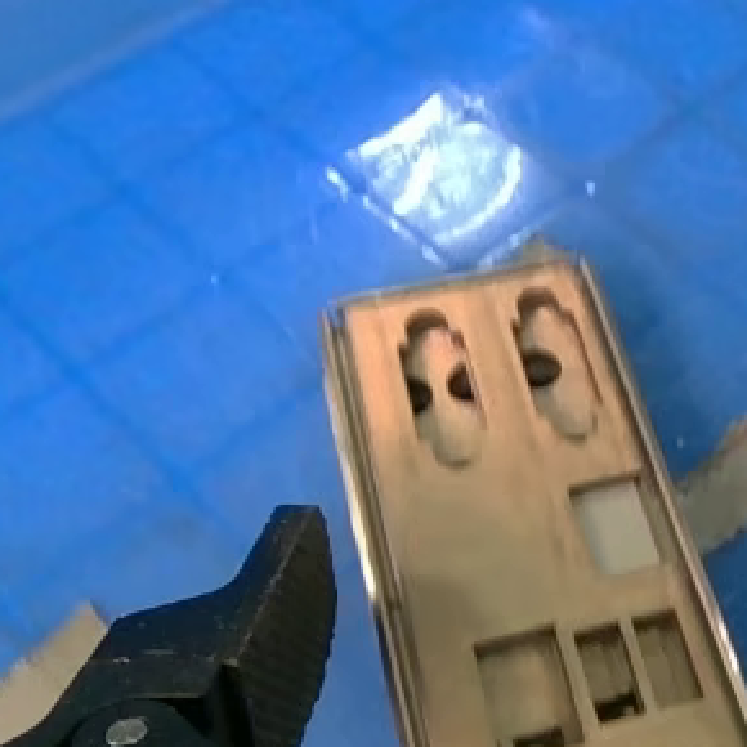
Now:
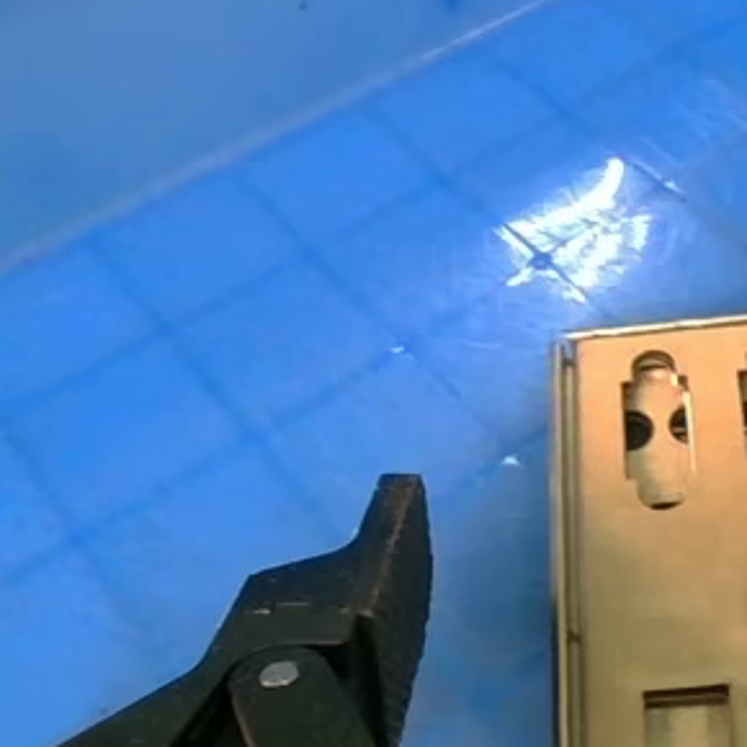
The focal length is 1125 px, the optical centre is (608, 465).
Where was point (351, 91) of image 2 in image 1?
[159, 28]
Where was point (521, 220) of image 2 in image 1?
[336, 151]
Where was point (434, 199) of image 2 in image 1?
[246, 133]
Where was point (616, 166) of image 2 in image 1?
[428, 93]
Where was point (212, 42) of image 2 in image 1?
out of view
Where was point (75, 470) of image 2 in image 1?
out of view
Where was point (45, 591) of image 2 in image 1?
out of view
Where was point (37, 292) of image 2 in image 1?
out of view
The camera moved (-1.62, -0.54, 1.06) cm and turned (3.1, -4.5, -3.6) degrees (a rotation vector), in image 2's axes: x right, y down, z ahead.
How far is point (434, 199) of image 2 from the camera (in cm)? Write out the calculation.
Match in image 1: (246, 133)
Lens distortion: small
Without the rotation = (246, 133) rotated by (-3.1, 4.5, 3.6) degrees = (364, 186)
Parallax in x = 364 - 434 = -70 px
Pixels from centre = 364 - 608 = -244 px
Depth = (focal length * move right - pixels from centre * move ahead) / parallax = (1125 * (-1.62) - (-244) * 1.06) / (-70) = (-1822.5 - (-258.64)) / (-70) = -1563.86 / (-70) = 22.3 cm
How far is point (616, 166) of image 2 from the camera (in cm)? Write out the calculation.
Match in image 1: (428, 93)
Lens distortion: small
Without the rotation = (428, 93) rotated by (-3.1, 4.5, 3.6) degrees = (541, 155)
Parallax in x = 541 - 616 = -75 px
Pixels from centre = 541 - 608 = -67 px
Depth = (focal length * move right - pixels from centre * move ahead) / parallax = (1125 * (-1.62) - (-67) * 1.06) / (-75) = (-1822.5 - (-71.02)) / (-75) = -1751.48 / (-75) = 23.4 cm
